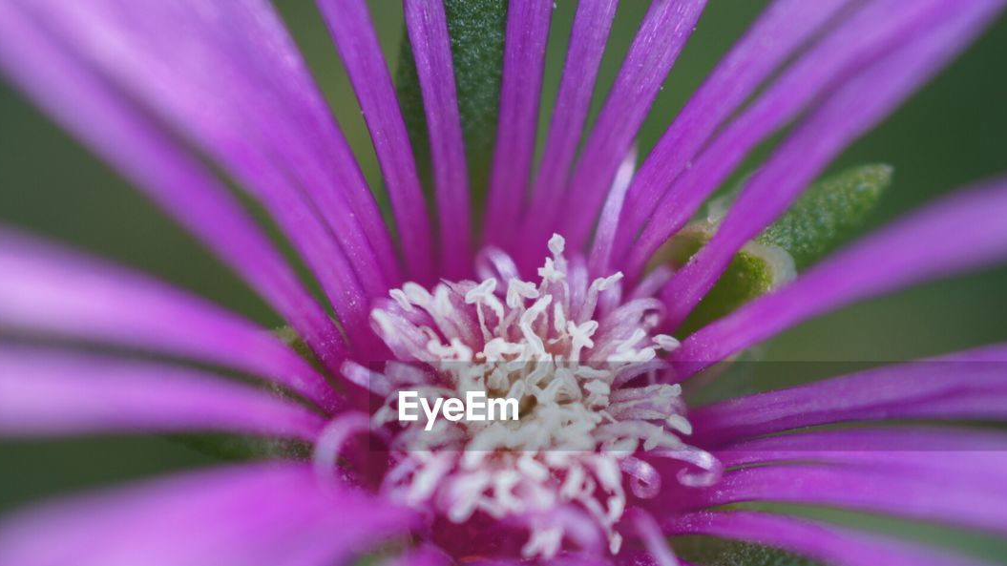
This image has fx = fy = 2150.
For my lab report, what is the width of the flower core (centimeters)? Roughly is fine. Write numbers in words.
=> one centimetre
